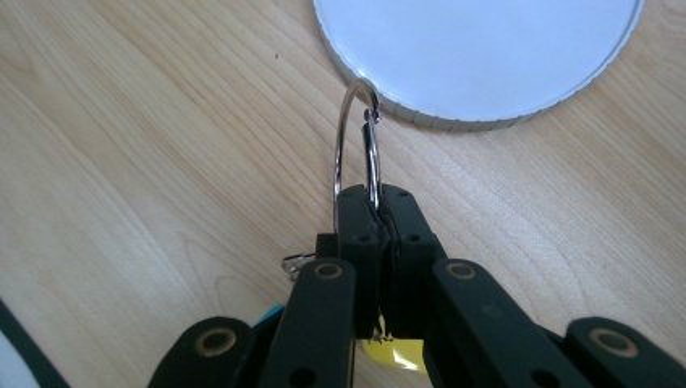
**Question:** is the spot at x=518, y=23 closer than 300 mm to the camera
Yes or no?
**Answer:** Yes

**Question:** What's the camera's distance to the spot at x=114, y=314?
**Answer:** 191 mm

**Question:** please estimate depth for the spot at x=228, y=175
**Answer:** 194 mm

